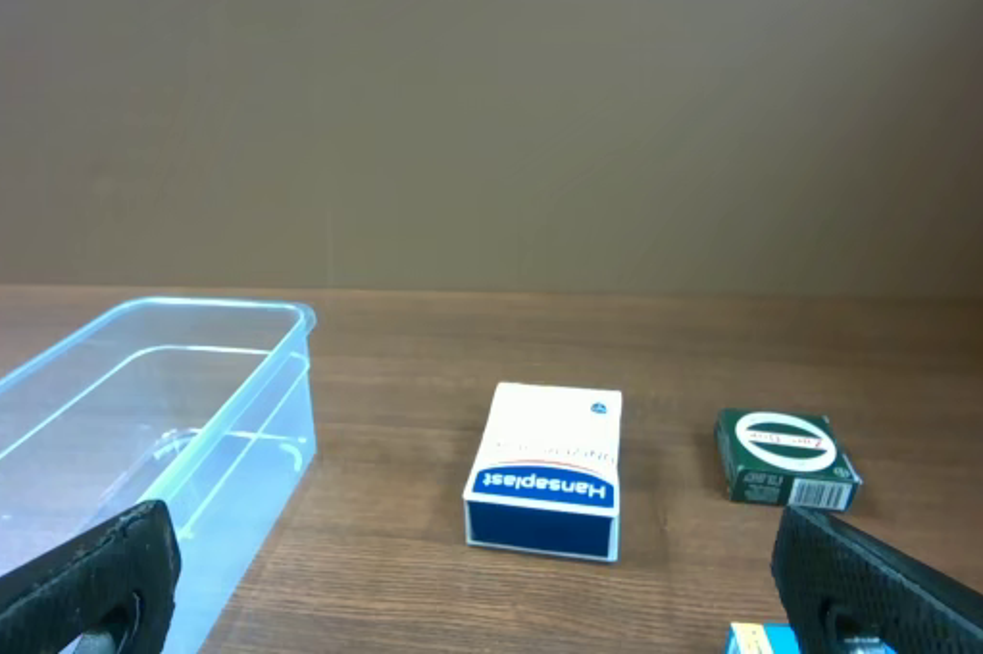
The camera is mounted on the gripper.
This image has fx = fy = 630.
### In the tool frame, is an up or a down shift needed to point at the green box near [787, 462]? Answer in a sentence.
To aim directly at the green box near [787, 462], the end effector must shift, in its own frame, down.

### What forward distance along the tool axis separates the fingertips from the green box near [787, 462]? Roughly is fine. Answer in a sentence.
In the gripper's forward direction, the gap from the tips to the green box near [787, 462] measures 213 mm.

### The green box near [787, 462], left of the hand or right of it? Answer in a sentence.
In the photo, the green box near [787, 462] is found to the right of the gripper.

